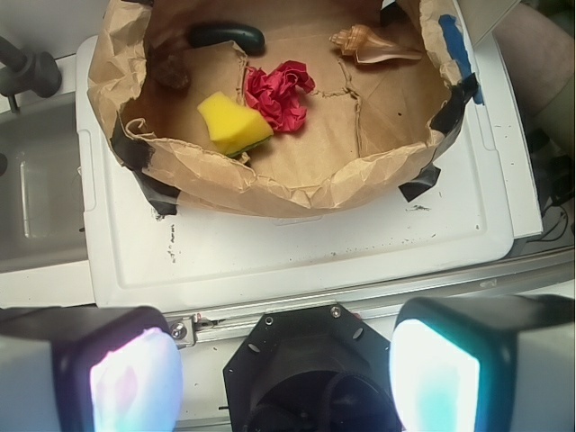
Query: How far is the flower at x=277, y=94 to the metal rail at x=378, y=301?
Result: 20.7 cm
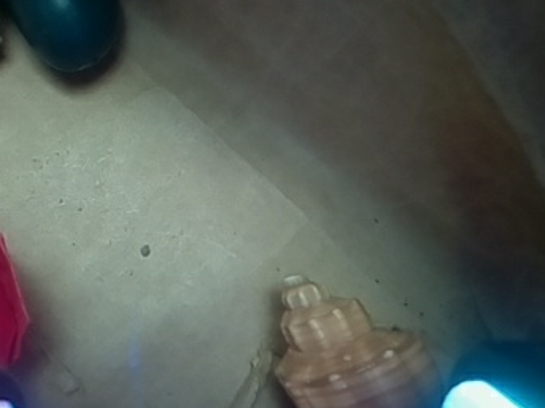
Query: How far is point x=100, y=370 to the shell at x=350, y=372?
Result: 5.4 cm
